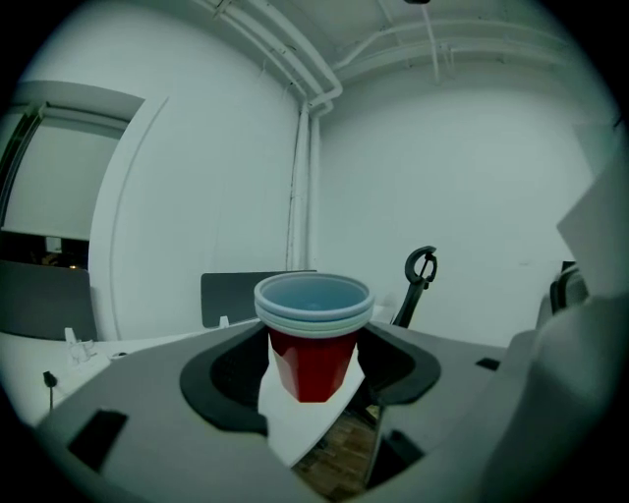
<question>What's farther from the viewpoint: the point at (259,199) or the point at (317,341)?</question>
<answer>The point at (259,199)</answer>
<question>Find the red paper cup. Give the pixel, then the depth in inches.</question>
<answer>(313,339), 2.6 inches</answer>
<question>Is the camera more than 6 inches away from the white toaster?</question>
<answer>The camera can't see the white toaster from here.</answer>
